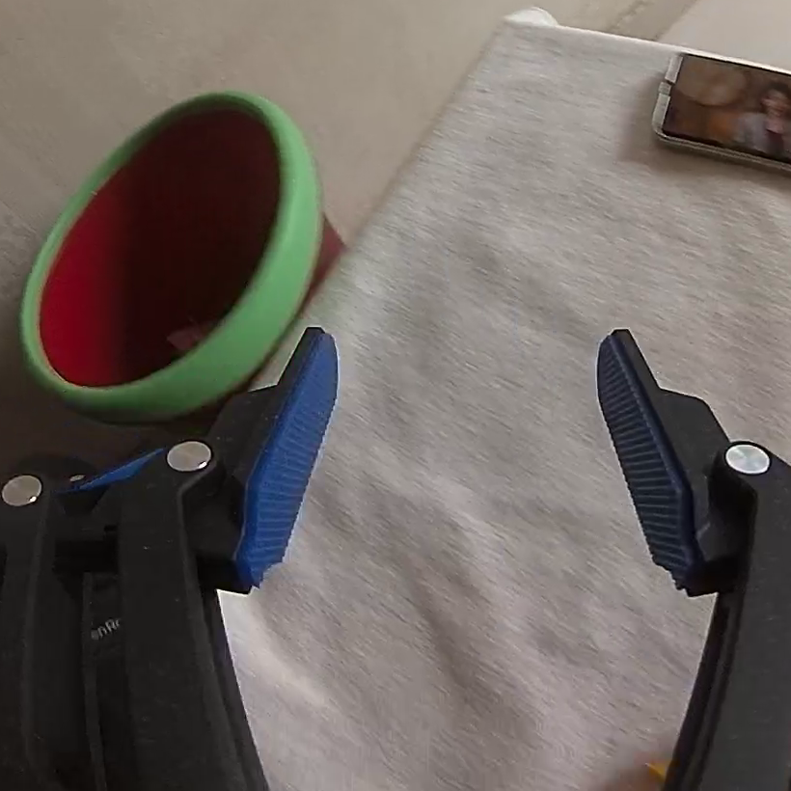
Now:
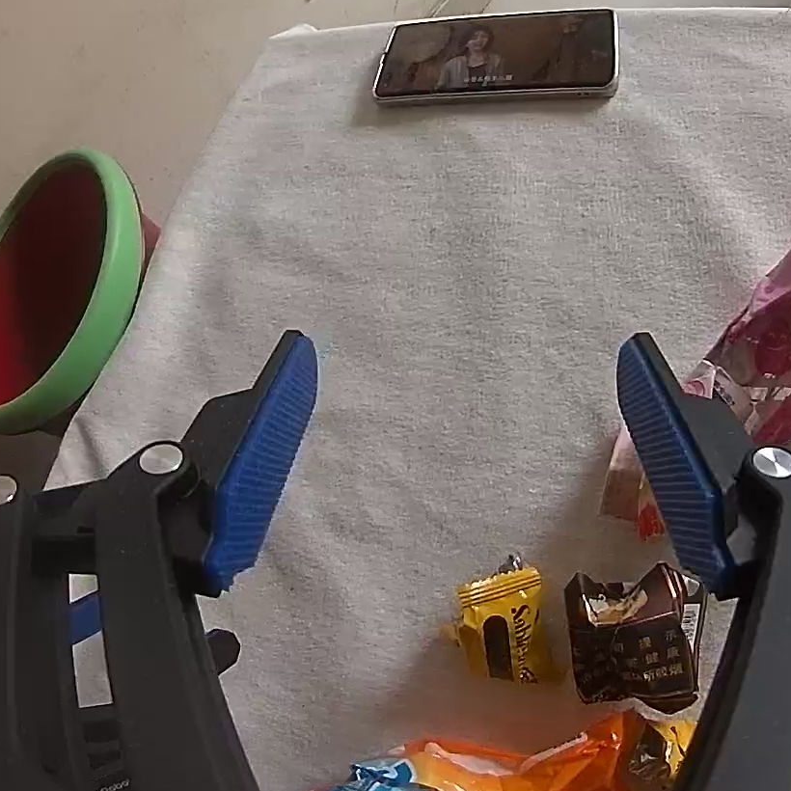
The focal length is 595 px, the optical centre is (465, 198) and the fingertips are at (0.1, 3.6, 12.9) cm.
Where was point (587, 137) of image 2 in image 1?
out of view
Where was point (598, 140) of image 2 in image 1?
out of view
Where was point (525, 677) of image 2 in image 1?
out of view
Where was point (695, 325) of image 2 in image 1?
out of view
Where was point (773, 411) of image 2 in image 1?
out of view
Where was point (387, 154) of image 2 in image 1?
[666, 207]
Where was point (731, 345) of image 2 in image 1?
out of view
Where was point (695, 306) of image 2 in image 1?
out of view
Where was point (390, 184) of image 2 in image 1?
[668, 245]
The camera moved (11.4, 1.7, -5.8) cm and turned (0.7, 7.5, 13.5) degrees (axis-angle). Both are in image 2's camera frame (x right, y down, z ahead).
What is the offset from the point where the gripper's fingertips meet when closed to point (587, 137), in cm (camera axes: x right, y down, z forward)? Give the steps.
In image 1: out of view, so can't triangulate
Depth by eye ≈ 33.8 cm
Right of the camera ≈ 7.1 cm
Down from the camera ≈ -3.5 cm
From the fingertips = (right, down, depth) - fingertips = (7.1, -3.5, 33.8) - (0.1, 3.6, 12.9) = (7.0, -7.1, 20.9) cm
Between the fingers? no
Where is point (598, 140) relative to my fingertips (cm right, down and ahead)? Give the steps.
In image 1: out of view, so can't triangulate
Depth by eye ≈ 33.5 cm
Right of the camera ≈ 7.7 cm
Down from the camera ≈ -3.4 cm
From the fingertips = (right, down, depth) - fingertips = (7.7, -3.4, 33.5) - (0.1, 3.6, 12.9) = (7.6, -7.0, 20.6) cm
Between the fingers? no
